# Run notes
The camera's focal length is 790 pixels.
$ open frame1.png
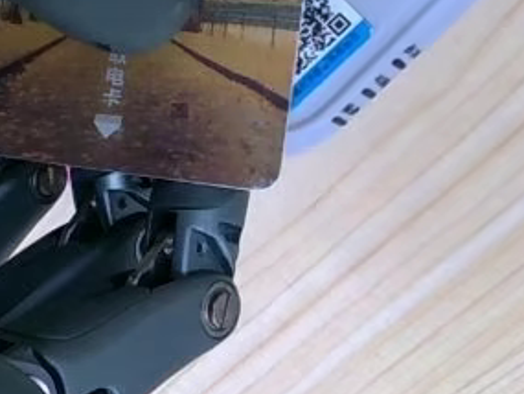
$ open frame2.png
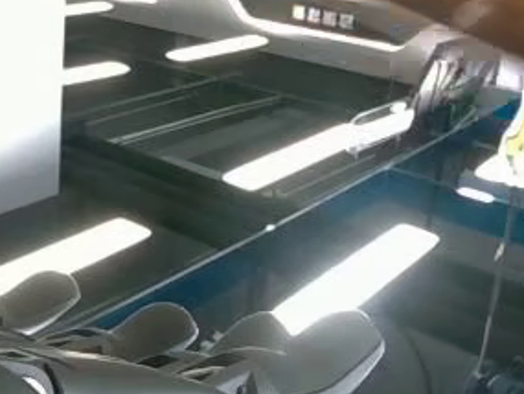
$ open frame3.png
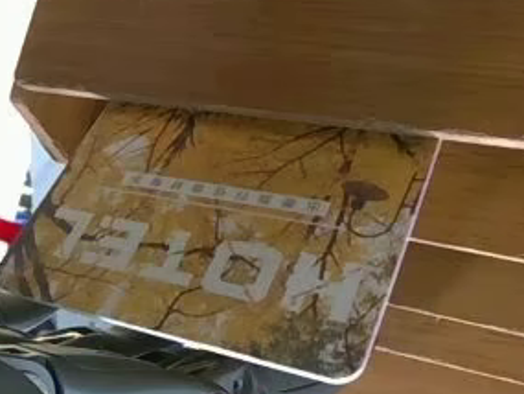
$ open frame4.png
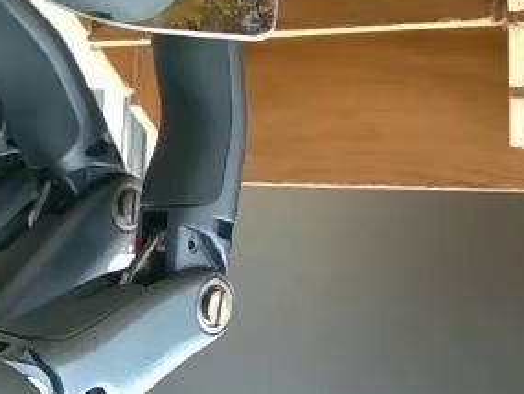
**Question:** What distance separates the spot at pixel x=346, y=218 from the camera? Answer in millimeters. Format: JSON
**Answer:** {"result_mm": 335}

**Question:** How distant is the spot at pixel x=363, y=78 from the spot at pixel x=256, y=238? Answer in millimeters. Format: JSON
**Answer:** {"result_mm": 115}

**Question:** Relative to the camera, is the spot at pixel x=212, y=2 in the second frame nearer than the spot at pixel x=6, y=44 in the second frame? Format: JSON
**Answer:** {"result": false}

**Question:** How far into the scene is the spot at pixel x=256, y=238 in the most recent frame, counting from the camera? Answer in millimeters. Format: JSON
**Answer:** {"result_mm": 343}

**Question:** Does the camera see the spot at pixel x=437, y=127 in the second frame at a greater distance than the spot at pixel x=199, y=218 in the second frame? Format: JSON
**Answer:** {"result": true}

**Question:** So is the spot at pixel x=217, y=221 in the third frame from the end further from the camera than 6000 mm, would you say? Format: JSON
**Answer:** {"result": false}

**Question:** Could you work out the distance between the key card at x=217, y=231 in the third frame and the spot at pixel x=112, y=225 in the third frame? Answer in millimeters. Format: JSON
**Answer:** {"result_mm": 16}

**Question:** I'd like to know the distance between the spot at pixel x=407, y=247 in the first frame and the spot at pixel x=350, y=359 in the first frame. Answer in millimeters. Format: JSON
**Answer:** {"result_mm": 37}

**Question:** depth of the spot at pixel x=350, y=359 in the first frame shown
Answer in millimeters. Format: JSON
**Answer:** {"result_mm": 218}

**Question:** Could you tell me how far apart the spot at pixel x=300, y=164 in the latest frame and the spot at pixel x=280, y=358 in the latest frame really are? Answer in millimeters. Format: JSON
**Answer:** {"result_mm": 102}

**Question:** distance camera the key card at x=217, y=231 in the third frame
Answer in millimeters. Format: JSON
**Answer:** {"result_mm": 109}

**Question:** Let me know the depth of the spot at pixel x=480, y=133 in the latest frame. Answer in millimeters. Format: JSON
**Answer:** {"result_mm": 231}

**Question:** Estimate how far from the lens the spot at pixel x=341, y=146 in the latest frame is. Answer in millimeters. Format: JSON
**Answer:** {"result_mm": 246}

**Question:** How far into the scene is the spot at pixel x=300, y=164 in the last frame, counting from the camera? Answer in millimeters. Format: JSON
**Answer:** {"result_mm": 249}

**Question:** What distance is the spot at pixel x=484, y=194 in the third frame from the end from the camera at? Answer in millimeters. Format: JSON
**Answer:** {"result_mm": 4523}

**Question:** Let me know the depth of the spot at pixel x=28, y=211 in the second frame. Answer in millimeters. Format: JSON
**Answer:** {"result_mm": 4264}

